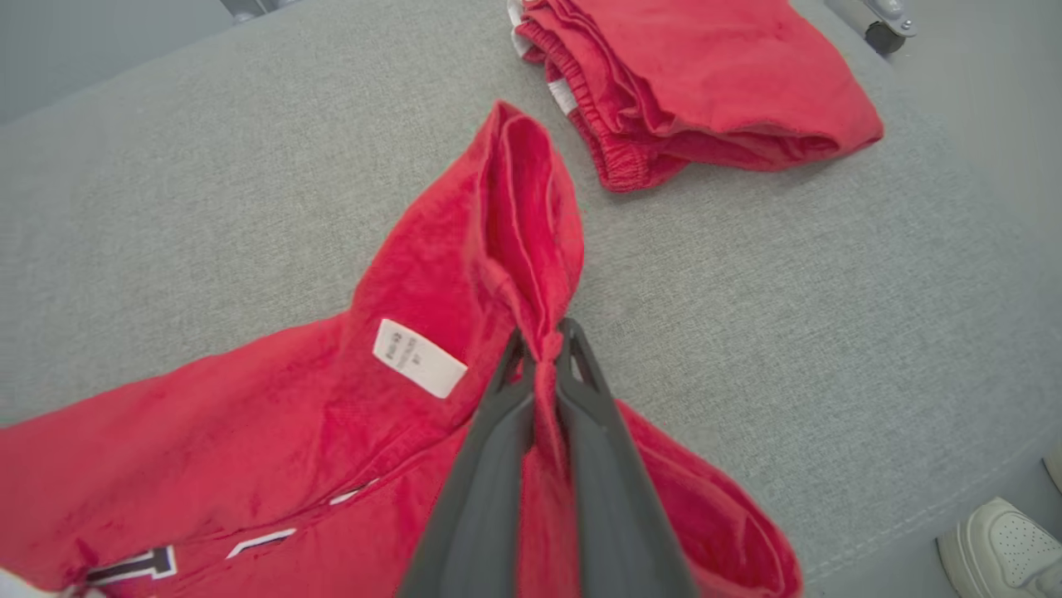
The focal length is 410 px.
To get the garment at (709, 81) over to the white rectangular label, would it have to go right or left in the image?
left
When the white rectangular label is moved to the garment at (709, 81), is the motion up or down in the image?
up
